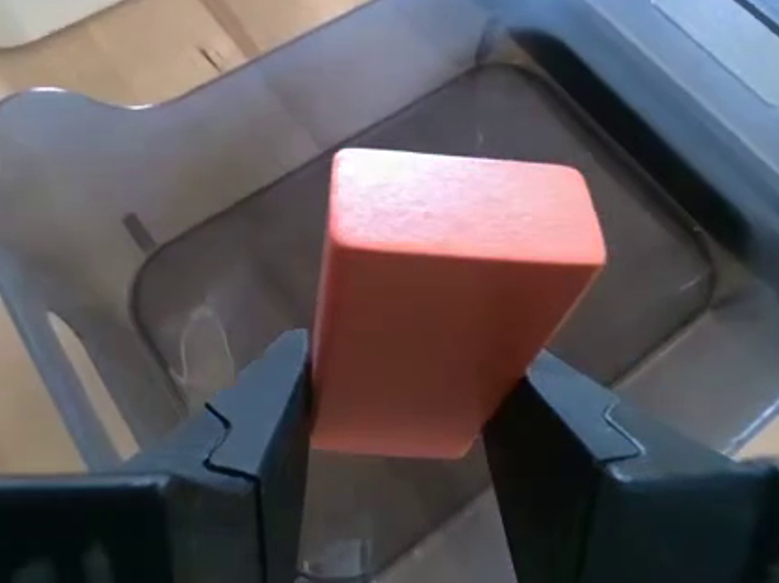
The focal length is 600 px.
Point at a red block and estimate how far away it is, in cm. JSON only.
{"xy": [450, 294], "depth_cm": 7.1}
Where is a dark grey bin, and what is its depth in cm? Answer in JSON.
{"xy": [101, 156], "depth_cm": 15.3}
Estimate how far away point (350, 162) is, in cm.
7.1
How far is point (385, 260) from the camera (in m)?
0.07
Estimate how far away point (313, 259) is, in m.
0.20
